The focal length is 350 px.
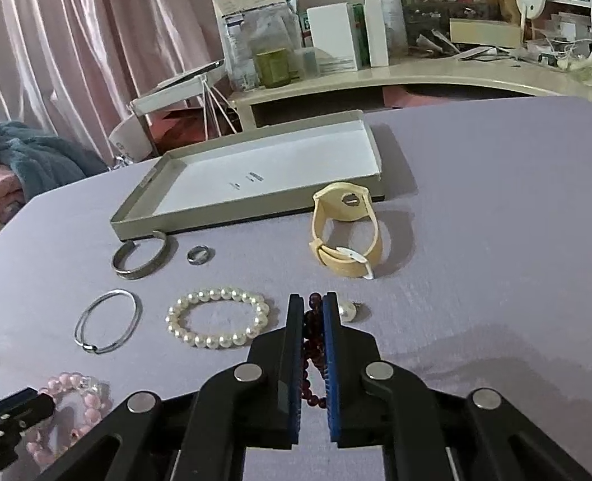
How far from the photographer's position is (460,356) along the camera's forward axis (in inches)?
6.89

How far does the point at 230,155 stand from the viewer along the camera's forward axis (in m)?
0.483

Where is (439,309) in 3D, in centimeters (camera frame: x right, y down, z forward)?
(9.1, 4.5, 20.4)

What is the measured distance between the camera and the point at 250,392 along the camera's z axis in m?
0.071

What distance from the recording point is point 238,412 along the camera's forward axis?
65 mm

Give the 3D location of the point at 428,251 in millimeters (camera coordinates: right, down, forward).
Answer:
(100, 9, 248)

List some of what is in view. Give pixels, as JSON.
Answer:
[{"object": "dark red bead strand", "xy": [312, 347]}, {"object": "tray", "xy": [145, 212]}]

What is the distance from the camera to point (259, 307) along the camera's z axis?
237 mm

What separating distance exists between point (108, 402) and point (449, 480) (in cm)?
23.6

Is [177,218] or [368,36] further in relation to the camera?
[368,36]

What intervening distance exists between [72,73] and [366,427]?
1454mm

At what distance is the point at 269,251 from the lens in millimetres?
293

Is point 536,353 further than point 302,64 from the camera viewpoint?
No

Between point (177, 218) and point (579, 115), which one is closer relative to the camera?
point (177, 218)

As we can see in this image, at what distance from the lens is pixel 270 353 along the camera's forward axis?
8.7 centimetres

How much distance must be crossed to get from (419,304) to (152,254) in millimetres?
257

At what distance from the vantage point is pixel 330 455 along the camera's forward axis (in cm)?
15.1

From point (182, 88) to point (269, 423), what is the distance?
836 millimetres
